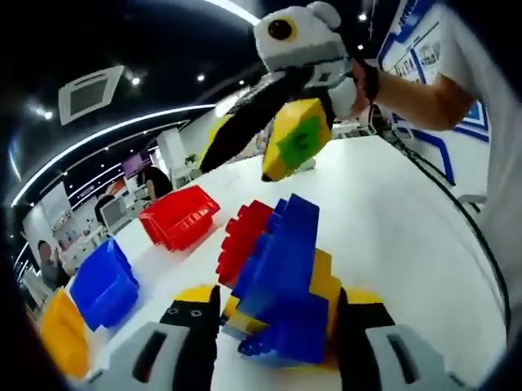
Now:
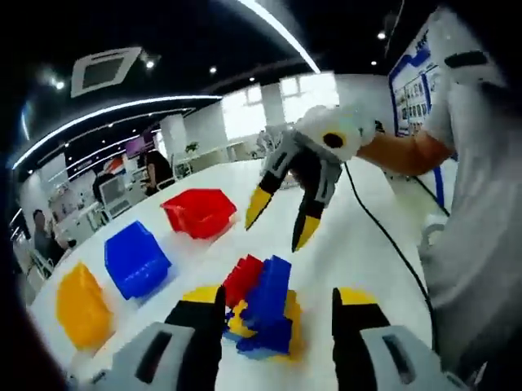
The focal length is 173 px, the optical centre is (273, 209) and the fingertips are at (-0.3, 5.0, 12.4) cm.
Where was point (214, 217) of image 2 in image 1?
[193, 220]
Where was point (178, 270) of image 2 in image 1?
[150, 292]
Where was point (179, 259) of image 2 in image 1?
[154, 278]
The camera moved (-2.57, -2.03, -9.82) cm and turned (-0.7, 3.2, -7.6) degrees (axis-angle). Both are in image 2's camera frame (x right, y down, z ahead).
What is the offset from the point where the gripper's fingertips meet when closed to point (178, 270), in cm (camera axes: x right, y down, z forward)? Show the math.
Match in image 1: (150, 292)
Lens distortion: too large to triangulate
Estimated depth ≈ 26.6 cm
Right of the camera ≈ -17.4 cm
Down from the camera ≈ 11.2 cm
From the fingertips = (right, down, depth) - fingertips = (-17.4, 11.2, 26.6) - (-0.3, 5.0, 12.4) = (-17.1, 6.2, 14.2) cm
Between the fingers? no
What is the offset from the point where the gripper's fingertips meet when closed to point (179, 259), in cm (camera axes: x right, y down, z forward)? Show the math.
Match in image 1: (154, 278)
Lens distortion: too large to triangulate
Estimated depth ≈ 29.7 cm
Right of the camera ≈ -18.6 cm
Down from the camera ≈ 10.0 cm
From the fingertips = (right, down, depth) - fingertips = (-18.6, 10.0, 29.7) - (-0.3, 5.0, 12.4) = (-18.3, 5.0, 17.3) cm
Between the fingers? no
